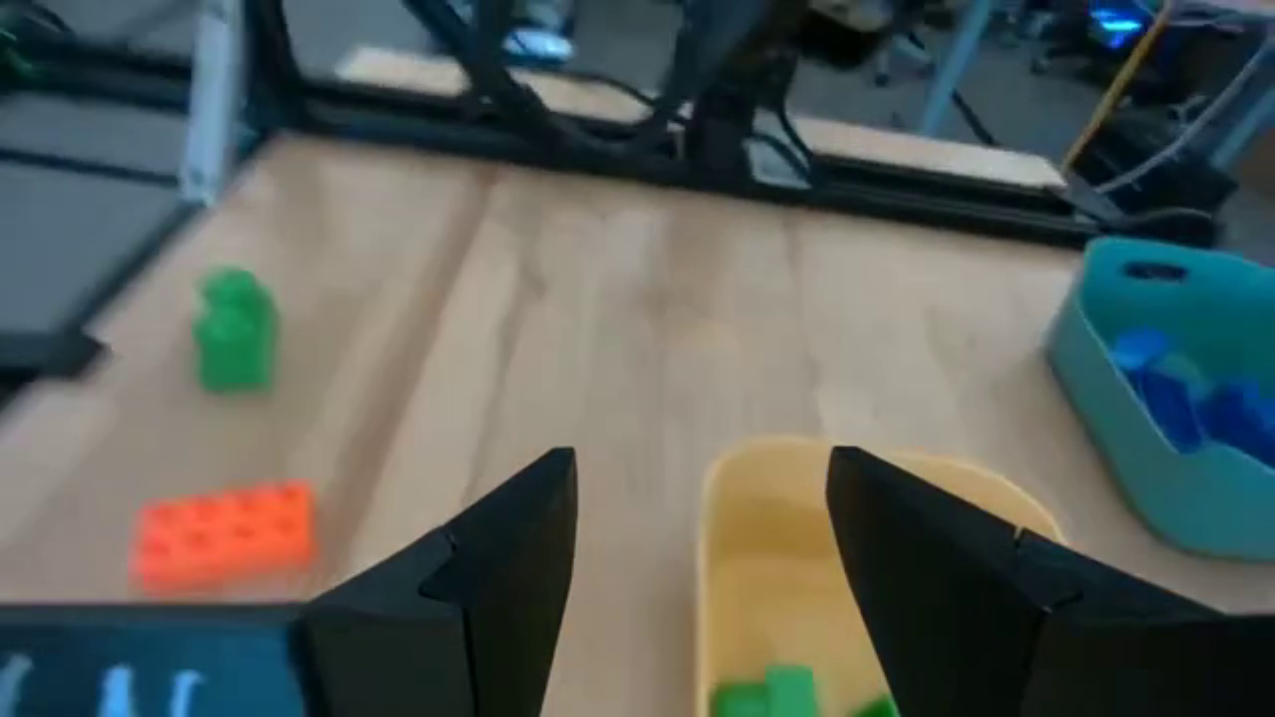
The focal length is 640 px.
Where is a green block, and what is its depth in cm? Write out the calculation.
Pixel: (236, 327)
Edge pixels: (233, 265), (233, 393)
Apparent size = 393 - 265 = 128 px
Real size ≈ 6.7 cm
Distance = focal length * real size / apparent size = 640 * 6.7 / 128 = 33.5 cm
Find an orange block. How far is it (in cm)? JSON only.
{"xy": [222, 536], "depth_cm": 25.7}
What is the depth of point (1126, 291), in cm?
42.9
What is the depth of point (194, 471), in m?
0.295
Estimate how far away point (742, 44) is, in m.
0.449
